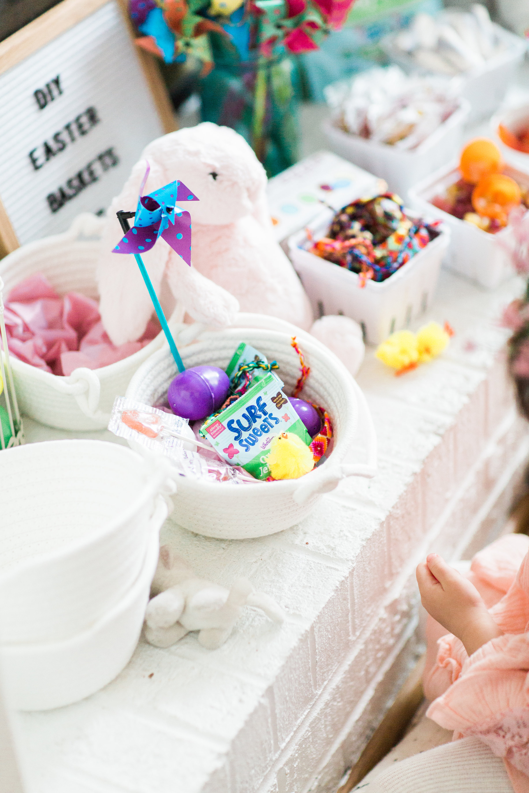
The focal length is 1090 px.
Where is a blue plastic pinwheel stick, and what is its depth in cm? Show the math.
Location: (152, 293)
Opposite edges: (120, 211), (182, 371)
Apparent size = sqrt((182 - 120)^2 + (371 - 211)^2) = 172 px
Actual size: about 14.7 cm
Depth = focal length * actual size / apparent size = 1090 * 14.7 / 172 = 93.2 cm
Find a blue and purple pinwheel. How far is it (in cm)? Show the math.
Location: (155, 227)
Opposite edges: (148, 164), (178, 370)
Apparent size = sqrt((178 - 148)^2 + (370 - 164)^2) = 208 px
Actual size: about 17.0 cm
Depth = focal length * actual size / apparent size = 1090 * 17.0 / 208 = 89.1 cm
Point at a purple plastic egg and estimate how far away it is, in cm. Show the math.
Location: (198, 392)
Opposite edges: (170, 407), (228, 377)
Apparent size = sqrt((228 - 170)^2 + (407 - 377)^2) = 65 px
Actual size: about 5.5 cm
Depth = focal length * actual size / apparent size = 1090 * 5.5 / 65 = 92.2 cm
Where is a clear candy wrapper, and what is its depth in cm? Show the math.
Location: (166, 441)
Opposite edges: (112, 406), (254, 480)
Apparent size = sqrt((254 - 112)^2 + (480 - 406)^2) = 160 px
Actual size: about 12.9 cm
Depth = focal length * actual size / apparent size = 1090 * 12.9 / 160 = 87.9 cm
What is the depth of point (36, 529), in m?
0.883
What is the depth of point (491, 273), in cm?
116.1
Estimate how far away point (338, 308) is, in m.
1.111
